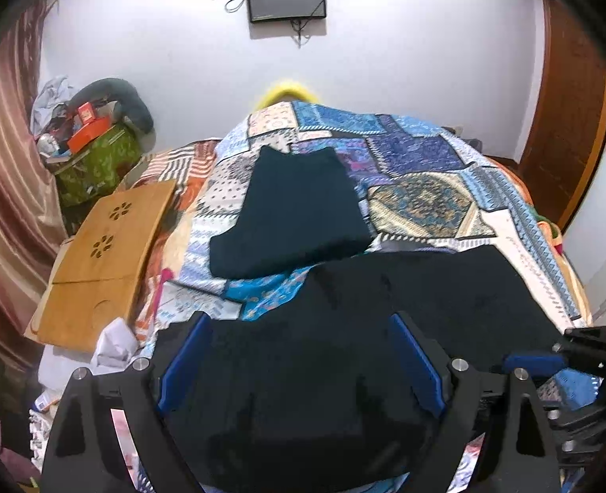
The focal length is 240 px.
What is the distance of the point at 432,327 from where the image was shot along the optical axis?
200 mm

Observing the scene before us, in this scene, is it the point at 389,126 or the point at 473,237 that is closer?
the point at 473,237

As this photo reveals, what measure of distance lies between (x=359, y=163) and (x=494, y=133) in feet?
6.359

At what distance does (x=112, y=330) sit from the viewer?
29.2 cm

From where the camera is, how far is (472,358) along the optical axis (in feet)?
0.548

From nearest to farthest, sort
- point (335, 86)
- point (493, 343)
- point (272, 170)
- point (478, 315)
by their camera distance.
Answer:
point (493, 343), point (478, 315), point (272, 170), point (335, 86)

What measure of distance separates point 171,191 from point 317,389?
614 mm

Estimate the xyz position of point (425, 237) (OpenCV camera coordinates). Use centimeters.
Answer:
(18.2, -1.3, 32.9)

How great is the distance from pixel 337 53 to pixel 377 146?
975 mm

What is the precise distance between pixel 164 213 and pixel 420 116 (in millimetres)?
1668

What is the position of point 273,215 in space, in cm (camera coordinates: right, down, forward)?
(-5.0, -5.4, 41.6)

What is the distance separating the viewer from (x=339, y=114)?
2.180 feet

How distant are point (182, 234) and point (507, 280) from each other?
0.535 metres

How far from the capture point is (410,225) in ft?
1.139

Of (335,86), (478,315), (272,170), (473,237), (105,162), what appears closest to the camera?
(478,315)

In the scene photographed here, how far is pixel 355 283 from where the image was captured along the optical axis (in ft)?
0.863

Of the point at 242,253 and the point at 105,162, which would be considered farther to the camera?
the point at 105,162

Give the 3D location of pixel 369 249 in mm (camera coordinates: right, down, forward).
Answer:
(87, 3, 311)

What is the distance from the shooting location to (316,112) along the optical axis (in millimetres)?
646

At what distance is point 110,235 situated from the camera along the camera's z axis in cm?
47.3

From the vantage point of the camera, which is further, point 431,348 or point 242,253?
point 242,253

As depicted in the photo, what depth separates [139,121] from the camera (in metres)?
1.081

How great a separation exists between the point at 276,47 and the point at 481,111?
5.197ft
